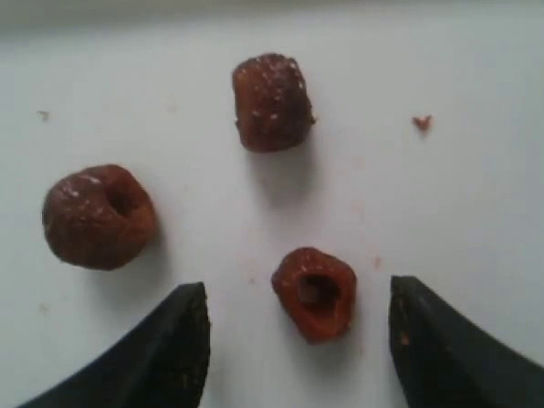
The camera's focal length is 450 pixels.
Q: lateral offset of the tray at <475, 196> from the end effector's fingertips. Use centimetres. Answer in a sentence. The side offset from the fingertips to the tray at <475, 196> works out to 5.1 centimetres right.
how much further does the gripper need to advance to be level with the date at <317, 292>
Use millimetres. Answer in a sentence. Along the tool axis, the date at <317, 292> sits beyond the tool tip by 11 millimetres.
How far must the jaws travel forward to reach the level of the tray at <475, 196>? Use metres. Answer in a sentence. The fingertips would come level with the tray at <475, 196> after a forward move of 0.018 metres.
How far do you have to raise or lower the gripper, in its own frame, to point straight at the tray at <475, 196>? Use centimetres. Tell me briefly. It's 2.6 centimetres up in the gripper's frame.
